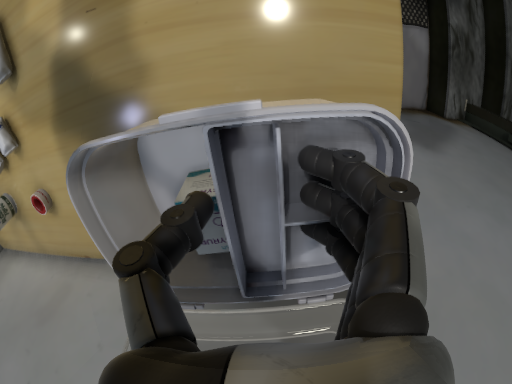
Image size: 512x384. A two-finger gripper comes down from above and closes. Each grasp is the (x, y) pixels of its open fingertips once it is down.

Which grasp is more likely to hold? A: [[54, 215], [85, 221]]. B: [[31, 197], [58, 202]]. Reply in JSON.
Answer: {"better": "B", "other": "misses"}

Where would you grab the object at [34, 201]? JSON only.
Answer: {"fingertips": [[32, 184], [55, 214]]}

